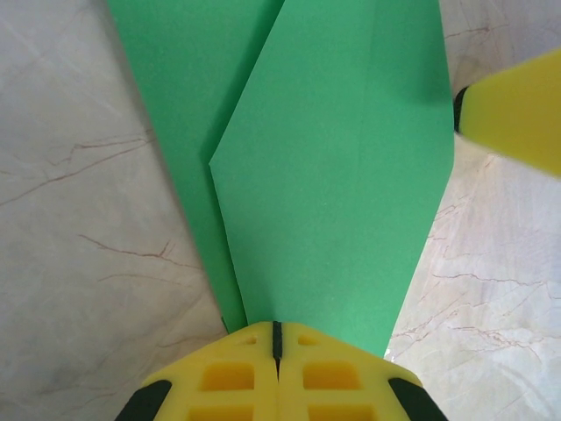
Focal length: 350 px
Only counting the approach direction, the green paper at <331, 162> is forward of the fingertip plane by 2 cm.
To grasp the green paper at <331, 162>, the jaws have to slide right.
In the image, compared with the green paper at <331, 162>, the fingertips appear lower.
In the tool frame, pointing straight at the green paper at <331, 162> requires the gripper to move up.
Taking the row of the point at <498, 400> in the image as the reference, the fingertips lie above it.
